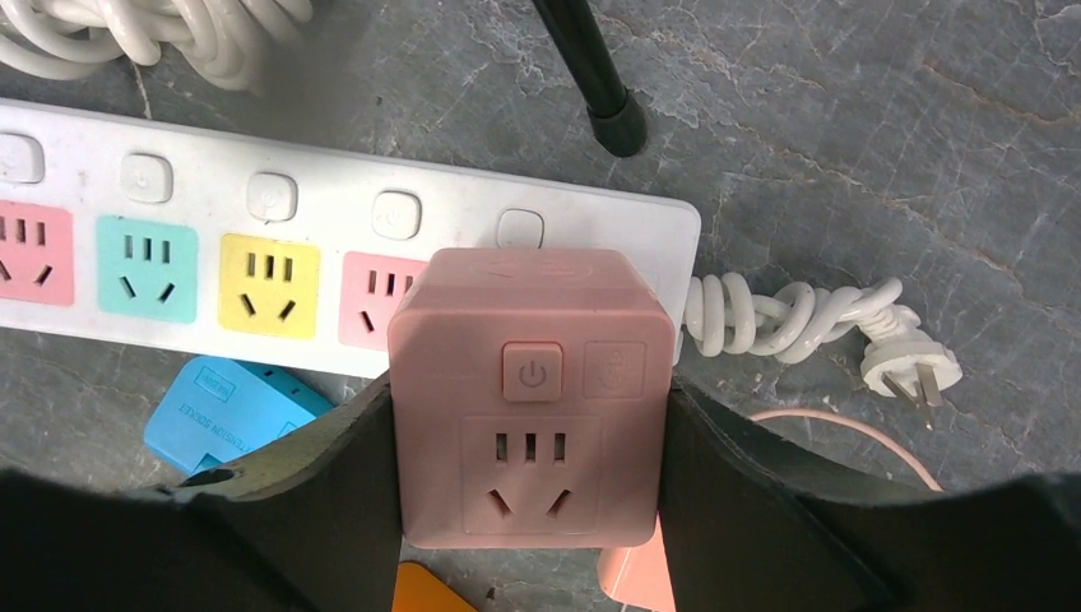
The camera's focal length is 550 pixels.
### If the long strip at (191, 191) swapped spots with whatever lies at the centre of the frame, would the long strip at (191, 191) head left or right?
right

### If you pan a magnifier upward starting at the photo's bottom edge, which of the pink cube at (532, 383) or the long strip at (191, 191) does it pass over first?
the pink cube

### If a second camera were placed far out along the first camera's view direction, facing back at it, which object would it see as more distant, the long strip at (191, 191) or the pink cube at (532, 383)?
the pink cube

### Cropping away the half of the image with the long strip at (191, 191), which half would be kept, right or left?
right

